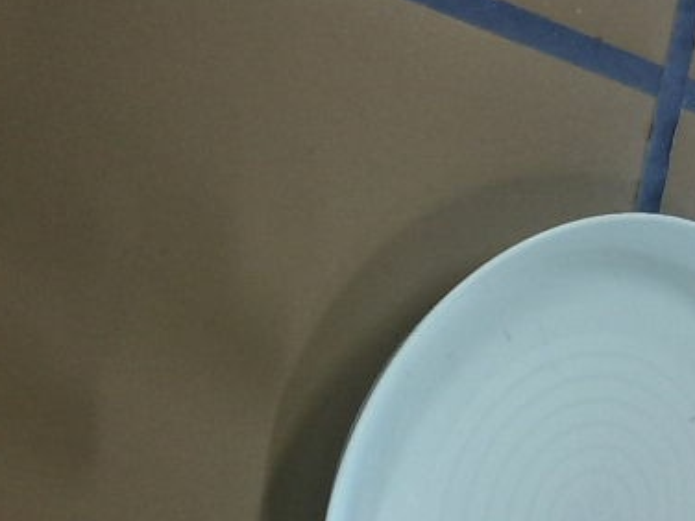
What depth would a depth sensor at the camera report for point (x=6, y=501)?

7.9 inches

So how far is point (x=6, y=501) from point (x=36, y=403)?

0.9 inches

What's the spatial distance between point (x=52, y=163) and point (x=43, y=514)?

3.2 inches

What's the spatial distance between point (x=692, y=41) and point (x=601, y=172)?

2.2 inches

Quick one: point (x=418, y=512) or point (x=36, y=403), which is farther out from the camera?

Point (x=418, y=512)

